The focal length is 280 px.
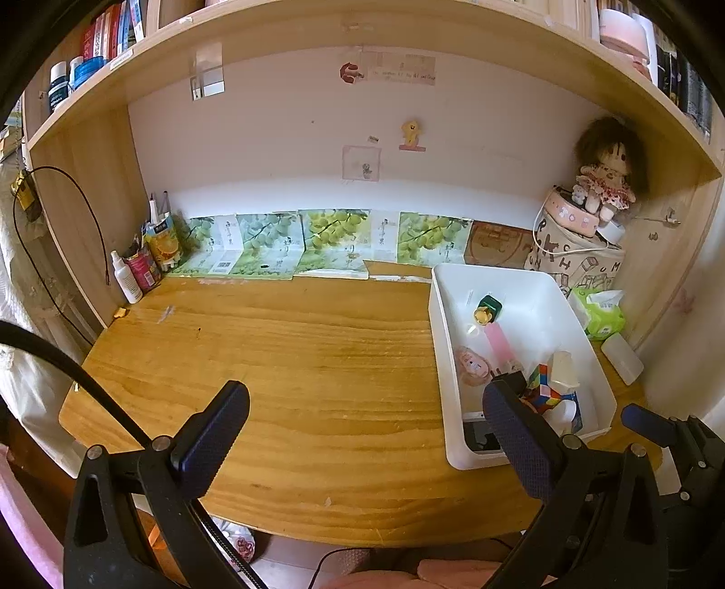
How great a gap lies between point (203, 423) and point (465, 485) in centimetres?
31.5

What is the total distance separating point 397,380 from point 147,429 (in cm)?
38.8

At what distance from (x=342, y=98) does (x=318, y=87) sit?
0.160 ft

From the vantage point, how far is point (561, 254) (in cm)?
42.6

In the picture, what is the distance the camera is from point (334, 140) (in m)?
0.450

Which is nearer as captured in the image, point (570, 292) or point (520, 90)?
point (520, 90)

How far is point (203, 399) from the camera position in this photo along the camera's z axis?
0.342 m

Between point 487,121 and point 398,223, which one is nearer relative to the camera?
point 487,121

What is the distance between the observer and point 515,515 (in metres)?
0.225

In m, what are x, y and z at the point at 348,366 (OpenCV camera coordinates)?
(-0.021, 0.092, 0.399)

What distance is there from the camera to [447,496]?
0.845 ft

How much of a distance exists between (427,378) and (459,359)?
0.181ft

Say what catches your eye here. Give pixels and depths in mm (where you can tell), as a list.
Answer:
- colour cube (544, 388): 299 mm
- green bottle (487, 308): 441 mm
- wooden desk (317, 363): 401 mm
- white bin (442, 345)

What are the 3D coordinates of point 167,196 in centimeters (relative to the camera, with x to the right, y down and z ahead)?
(-47.6, -26.1, 52.1)

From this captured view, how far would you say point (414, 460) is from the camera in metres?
0.296

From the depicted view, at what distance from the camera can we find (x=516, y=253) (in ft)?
1.897

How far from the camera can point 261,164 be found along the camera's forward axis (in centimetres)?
48.4

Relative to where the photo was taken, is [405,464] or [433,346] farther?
[433,346]
